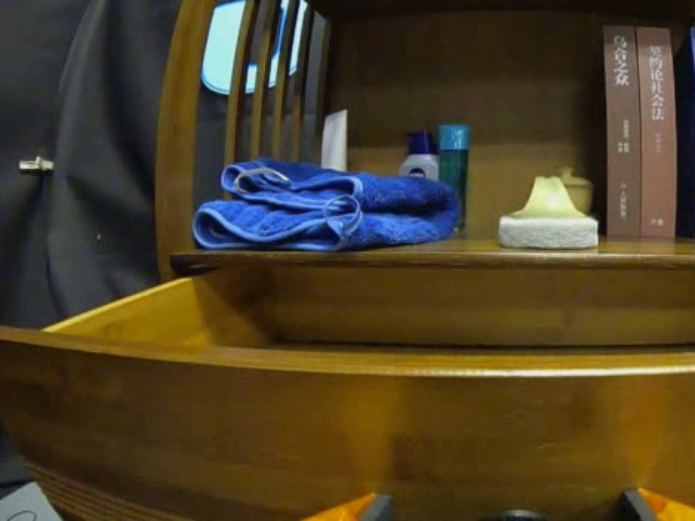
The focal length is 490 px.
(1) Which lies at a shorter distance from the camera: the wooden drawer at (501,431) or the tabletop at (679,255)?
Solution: wooden drawer
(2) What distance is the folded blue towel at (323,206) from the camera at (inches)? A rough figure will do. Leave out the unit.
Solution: 14
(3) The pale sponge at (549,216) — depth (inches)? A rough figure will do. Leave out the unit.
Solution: 12
